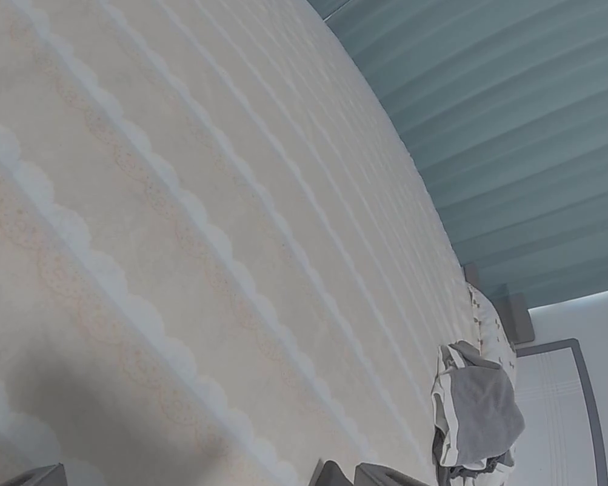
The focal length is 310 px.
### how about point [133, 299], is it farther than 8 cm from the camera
Yes.

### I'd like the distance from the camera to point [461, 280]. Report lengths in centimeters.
120

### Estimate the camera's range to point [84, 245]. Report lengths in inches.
5

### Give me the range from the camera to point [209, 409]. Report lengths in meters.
0.15

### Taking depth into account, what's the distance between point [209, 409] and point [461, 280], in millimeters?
1244

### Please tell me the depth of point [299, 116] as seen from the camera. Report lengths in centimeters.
41

